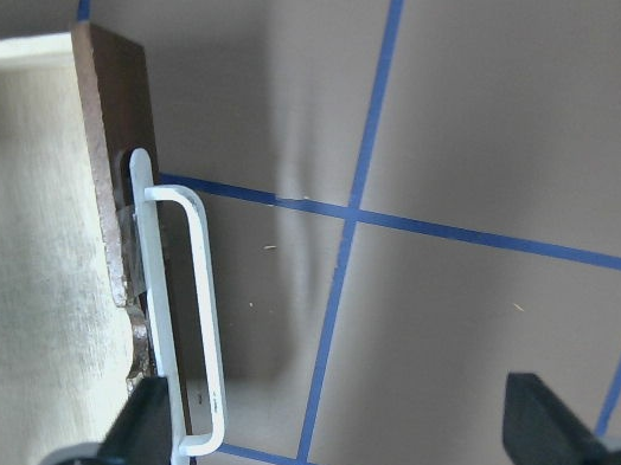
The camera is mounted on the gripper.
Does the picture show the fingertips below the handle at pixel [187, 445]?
No
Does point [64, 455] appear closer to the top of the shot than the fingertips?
No
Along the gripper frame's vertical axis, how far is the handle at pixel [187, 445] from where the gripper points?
Down by 11.2 cm
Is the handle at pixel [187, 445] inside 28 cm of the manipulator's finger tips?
Yes
